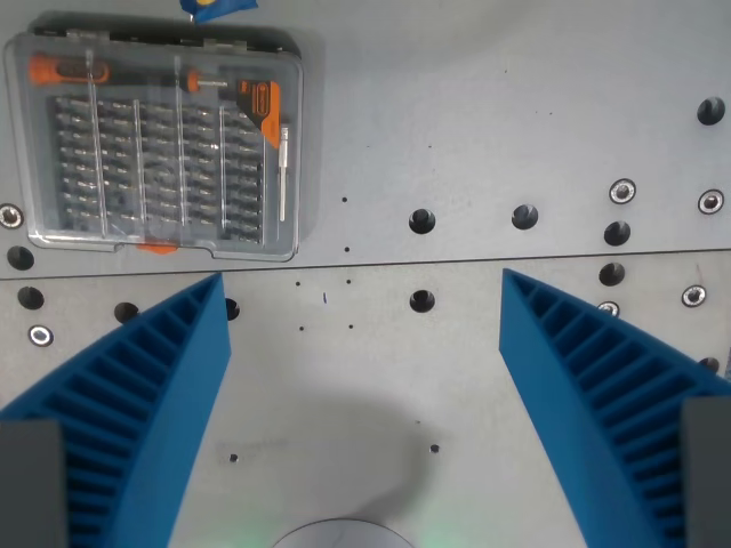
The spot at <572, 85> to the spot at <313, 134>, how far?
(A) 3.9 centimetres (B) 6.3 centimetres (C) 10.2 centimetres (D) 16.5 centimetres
(D) 16.5 centimetres
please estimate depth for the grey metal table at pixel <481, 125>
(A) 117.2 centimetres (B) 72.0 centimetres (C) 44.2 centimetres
(C) 44.2 centimetres
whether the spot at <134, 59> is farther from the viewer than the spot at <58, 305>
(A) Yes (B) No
(B) No
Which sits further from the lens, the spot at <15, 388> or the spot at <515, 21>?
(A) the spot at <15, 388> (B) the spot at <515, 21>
(A) the spot at <15, 388>
